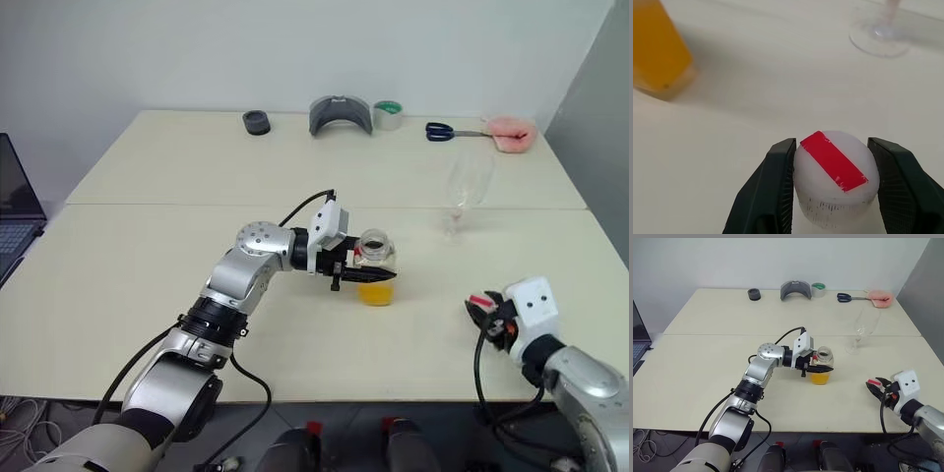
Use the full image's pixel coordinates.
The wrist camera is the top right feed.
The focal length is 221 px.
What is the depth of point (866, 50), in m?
0.258
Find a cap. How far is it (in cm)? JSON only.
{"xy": [835, 178], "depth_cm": 7.6}
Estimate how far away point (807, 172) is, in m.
0.080
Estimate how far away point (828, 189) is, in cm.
7.5
